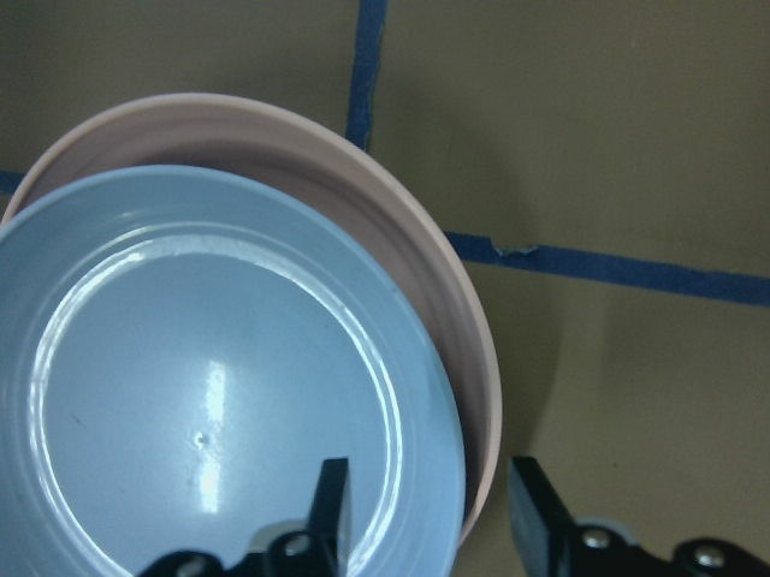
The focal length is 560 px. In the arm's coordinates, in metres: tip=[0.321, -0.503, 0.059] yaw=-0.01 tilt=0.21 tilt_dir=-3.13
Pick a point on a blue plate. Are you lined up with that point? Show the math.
Blue plate: at (205, 343)
Spot straight below the gripper: (437, 460)
Offset right in the picture ≈ -0.092 m
Offset up in the picture ≈ 0.032 m
Picture right, in the arm's axes = (cos(yaw), sin(yaw)) = (cos(-0.01), sin(-0.01)) = (1.000, -0.010)
Picture up, in the arm's axes = (-sin(yaw), cos(yaw)) = (0.010, 1.000)
Move = offset right * picture right + offset up * picture up = -0.092 * (1.000, -0.010) + 0.032 * (0.010, 1.000) = (-0.092, 0.033) m
Target = tip + move = (0.321, -0.503) + (-0.092, 0.033) = (0.229, -0.470) m
Distance to move = sqrt((-0.092)^2 + 0.033^2) = 0.098 m
Lined up (within 0.02 m)? 0.098 >= 0.02, so no
